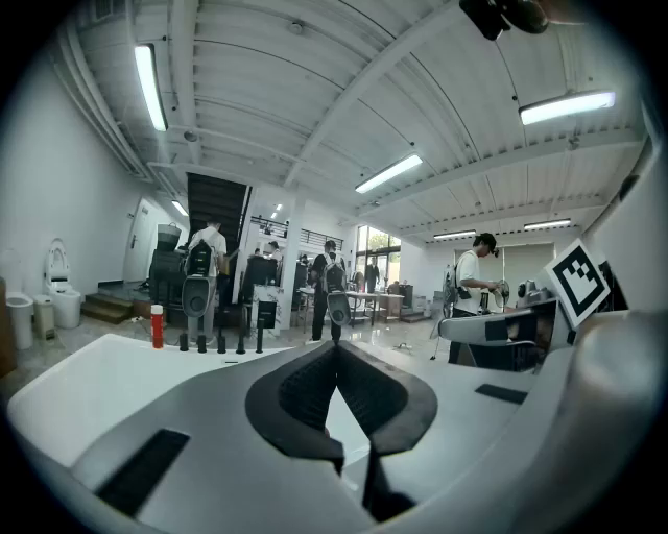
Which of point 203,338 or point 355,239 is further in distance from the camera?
point 355,239

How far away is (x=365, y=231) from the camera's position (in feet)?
21.30

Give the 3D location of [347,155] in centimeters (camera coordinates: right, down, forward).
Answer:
(20.3, -189.2, 246.9)

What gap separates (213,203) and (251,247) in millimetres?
1531

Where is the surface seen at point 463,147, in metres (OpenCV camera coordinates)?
(1.992, -1.799, 1.709)

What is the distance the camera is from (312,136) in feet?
6.46

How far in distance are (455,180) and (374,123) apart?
5.882 feet

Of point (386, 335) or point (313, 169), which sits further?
point (386, 335)

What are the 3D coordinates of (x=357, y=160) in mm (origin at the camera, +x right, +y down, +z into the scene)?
(397, -1866, 2549)

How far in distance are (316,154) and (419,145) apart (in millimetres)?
1734

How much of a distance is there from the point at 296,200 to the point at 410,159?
249.4 cm

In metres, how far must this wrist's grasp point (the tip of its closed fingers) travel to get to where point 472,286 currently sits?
2.14

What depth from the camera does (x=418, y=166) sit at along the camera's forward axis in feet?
7.99

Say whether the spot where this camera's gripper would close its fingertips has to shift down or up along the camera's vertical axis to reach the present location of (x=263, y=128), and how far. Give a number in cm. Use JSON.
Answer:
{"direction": "up", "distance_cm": 214.7}

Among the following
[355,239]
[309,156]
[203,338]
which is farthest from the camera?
[355,239]

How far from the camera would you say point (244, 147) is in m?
2.26

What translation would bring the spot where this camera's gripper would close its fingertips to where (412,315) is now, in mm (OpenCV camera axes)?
(2854, 1891, 5251)

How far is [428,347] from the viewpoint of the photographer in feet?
8.93

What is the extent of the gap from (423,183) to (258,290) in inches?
147.59

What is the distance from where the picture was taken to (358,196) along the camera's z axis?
150.86 inches

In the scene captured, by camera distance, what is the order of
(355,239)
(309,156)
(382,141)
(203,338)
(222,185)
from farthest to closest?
(355,239)
(222,185)
(309,156)
(382,141)
(203,338)

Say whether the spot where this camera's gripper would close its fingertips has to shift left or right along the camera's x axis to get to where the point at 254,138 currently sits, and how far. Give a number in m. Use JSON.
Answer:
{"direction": "left", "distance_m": 1.369}

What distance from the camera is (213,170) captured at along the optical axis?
2416mm

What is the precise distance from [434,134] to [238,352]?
3.29 m

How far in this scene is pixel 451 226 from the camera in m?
4.28

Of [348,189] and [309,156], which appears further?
[348,189]

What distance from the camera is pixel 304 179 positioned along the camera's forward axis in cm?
330.9
